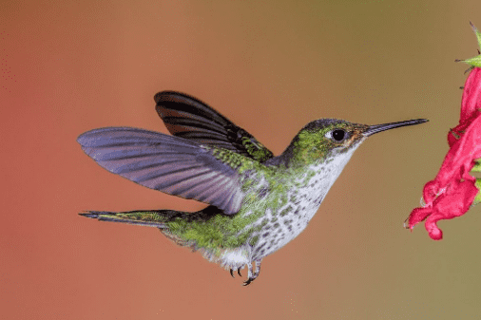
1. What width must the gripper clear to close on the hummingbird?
about 3.8cm
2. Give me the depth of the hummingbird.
about 23.1cm
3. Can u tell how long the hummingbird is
about 8.7cm
